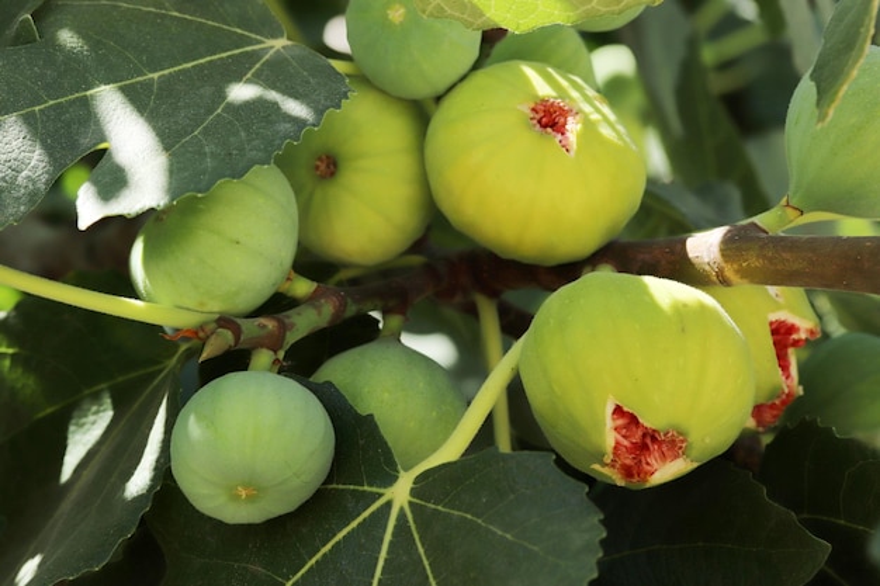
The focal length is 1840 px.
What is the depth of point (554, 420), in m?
0.363
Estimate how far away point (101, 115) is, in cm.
38.9
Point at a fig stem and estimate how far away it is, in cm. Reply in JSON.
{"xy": [491, 363], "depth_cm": 43.3}
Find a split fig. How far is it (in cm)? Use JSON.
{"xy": [636, 377], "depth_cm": 35.1}
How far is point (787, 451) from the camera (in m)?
0.429
